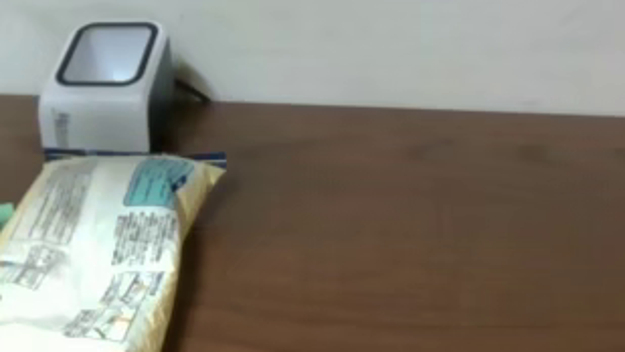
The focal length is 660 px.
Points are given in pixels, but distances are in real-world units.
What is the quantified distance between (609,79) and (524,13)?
0.310 feet

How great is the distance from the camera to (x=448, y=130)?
56.0cm

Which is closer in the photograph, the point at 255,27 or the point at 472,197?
the point at 472,197

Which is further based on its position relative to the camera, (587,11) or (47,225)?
(587,11)

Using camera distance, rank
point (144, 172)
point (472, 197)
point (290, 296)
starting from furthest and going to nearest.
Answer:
point (472, 197), point (144, 172), point (290, 296)

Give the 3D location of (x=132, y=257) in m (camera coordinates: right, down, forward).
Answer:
(-0.097, 0.044, 0.350)

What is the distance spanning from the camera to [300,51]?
0.591 meters

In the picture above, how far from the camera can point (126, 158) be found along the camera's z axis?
433 millimetres

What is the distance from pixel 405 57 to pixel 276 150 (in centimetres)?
14.6

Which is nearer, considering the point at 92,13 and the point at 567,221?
the point at 567,221

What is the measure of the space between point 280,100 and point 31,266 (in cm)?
32.0

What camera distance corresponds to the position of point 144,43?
0.527 metres

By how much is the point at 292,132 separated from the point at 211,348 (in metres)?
0.261

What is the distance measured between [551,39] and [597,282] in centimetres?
24.9

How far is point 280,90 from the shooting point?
612mm

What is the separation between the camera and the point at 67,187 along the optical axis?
1.336 feet

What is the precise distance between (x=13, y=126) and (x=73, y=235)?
272 millimetres

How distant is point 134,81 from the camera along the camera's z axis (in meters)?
0.497

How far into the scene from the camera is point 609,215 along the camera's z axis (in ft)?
1.450

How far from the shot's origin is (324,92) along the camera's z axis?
0.607m

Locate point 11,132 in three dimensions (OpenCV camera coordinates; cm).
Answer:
(-26.9, -3.9, 57.6)

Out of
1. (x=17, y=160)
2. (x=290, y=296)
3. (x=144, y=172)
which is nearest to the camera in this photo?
(x=290, y=296)

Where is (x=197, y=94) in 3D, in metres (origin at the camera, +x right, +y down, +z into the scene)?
(-0.110, -0.078, 0.625)
